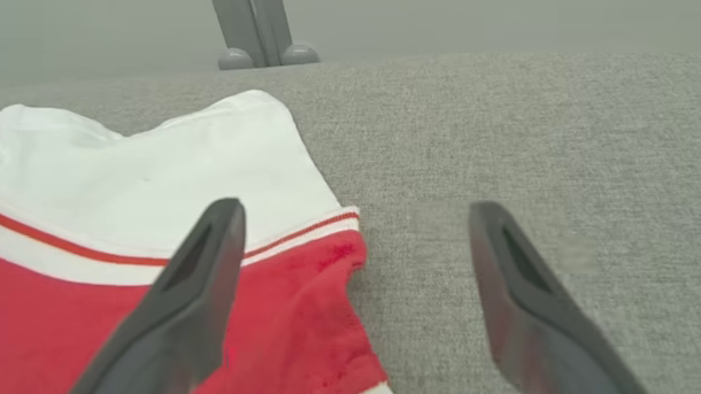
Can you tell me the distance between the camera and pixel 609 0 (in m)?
0.54

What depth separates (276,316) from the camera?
0.503 feet

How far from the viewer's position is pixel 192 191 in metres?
0.22

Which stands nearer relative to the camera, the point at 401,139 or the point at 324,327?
the point at 324,327

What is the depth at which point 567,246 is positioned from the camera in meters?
0.18

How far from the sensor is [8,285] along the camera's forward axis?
0.623ft

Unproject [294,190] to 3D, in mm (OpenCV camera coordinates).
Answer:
(-21, -3, 211)

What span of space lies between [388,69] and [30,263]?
0.19 meters

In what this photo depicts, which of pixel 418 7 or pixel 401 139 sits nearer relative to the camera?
pixel 401 139

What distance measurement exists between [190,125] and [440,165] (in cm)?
10.9

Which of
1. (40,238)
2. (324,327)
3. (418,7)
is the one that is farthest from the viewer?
(418,7)

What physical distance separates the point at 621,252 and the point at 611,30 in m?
0.45

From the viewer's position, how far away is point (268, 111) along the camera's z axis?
0.832 feet

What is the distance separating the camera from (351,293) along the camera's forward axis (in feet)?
0.58

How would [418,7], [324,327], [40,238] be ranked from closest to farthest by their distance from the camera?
1. [324,327]
2. [40,238]
3. [418,7]

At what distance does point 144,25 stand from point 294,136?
44.8cm

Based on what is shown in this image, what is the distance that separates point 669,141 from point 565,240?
0.07 meters

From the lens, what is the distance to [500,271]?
8.9 cm

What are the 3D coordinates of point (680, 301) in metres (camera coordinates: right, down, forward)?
(0.092, 0.029, 0.160)

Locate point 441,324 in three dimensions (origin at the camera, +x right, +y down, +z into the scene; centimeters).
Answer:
(2.6, 3.6, 16.4)

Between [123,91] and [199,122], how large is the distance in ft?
0.34

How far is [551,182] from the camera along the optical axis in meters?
0.20

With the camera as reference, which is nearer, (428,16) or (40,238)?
(40,238)
